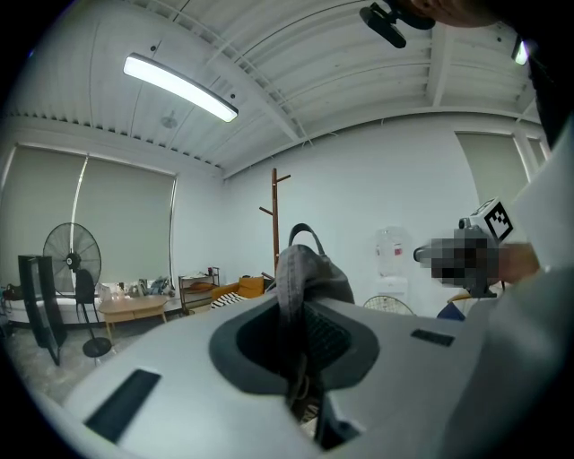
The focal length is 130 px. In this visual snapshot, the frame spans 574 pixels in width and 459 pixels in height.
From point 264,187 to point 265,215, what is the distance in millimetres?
499

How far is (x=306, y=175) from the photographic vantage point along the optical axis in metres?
1.85

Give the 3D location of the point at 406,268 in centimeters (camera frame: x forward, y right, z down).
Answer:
(110.6, 122.0, 40.2)

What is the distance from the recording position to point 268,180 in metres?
2.22

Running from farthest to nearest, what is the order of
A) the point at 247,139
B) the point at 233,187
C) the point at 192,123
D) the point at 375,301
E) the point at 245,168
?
1. the point at 233,187
2. the point at 245,168
3. the point at 247,139
4. the point at 192,123
5. the point at 375,301

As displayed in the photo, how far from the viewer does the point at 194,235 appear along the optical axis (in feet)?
7.35

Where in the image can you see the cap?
(302, 273)

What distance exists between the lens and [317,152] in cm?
178.1

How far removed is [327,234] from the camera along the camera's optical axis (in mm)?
1623

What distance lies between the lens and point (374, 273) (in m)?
1.29

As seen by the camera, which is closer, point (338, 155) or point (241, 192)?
point (338, 155)

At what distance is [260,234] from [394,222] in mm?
1873

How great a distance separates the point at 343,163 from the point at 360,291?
1583 mm

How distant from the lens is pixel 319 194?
5.649 feet

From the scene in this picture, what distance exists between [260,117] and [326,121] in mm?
887

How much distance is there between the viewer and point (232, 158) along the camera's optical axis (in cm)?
237.3

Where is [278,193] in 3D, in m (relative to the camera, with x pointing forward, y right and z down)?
(2.079, -0.156, -0.575)

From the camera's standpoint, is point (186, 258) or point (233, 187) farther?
point (233, 187)
